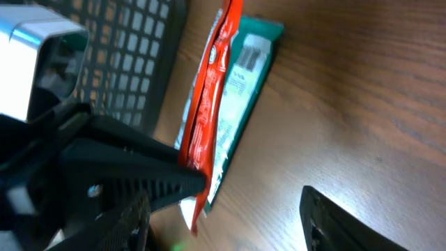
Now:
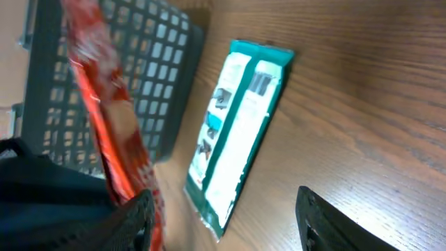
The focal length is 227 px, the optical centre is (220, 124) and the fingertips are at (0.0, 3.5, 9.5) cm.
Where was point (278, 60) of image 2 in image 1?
[267, 33]
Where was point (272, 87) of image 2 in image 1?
[260, 62]
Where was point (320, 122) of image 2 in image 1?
[309, 97]
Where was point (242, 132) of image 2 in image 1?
[230, 109]
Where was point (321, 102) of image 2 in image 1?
[310, 77]
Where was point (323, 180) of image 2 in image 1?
[310, 153]
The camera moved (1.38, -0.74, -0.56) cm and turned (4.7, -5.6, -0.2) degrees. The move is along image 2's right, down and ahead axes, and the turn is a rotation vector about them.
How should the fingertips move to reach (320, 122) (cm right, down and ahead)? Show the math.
In image 1: (309, 97)
Lens distortion: small
Without the rotation = (309, 97) rotated by (-4.7, 5.6, 0.2) degrees = (335, 115)
Parallax in x = 335 - 320 = 15 px
Pixels from centre = 335 - 220 = 115 px
Depth = (focal length * move right - pixels from centre * move ahead) / parallax = (227 * 1.38 - 115 * (-0.56)) / 15 = (313.26 - (-64.4)) / 15 = 377.66 / 15 = 25.2 cm
Right of the camera = (x - centre x) * depth / focal length = (320 - 220) * 25.2 / 227 = 11.1 cm
Down from the camera = (y - centre y) * depth / focal length = (122 - 124) * 25.2 / 227 = -0.2 cm
From the fingertips = (right, down, depth) - fingertips = (11.1, -0.2, 25.2) - (0.0, 3.5, 9.5) = (11.1, -3.7, 15.7) cm
Between the fingers? no
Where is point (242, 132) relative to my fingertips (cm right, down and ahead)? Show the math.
In image 1: (230, 109)
Lens distortion: small
Without the rotation = (230, 109) rotated by (-4.7, 5.6, 0.2) degrees = (252, 128)
Parallax in x = 252 - 242 = 10 px
Pixels from centre = 252 - 220 = 32 px
Depth = (focal length * move right - pixels from centre * move ahead) / parallax = (227 * 1.38 - 32 * (-0.56)) / 10 = (313.26 - (-17.92)) / 10 = 331.18 / 10 = 33.1 cm
Right of the camera = (x - centre x) * depth / focal length = (242 - 220) * 33.1 / 227 = 3.2 cm
Down from the camera = (y - centre y) * depth / focal length = (132 - 124) * 33.1 / 227 = 1.2 cm
From the fingertips = (right, down, depth) - fingertips = (3.2, 1.2, 33.1) - (0.0, 3.5, 9.5) = (3.2, -2.3, 23.6) cm
Between the fingers? no
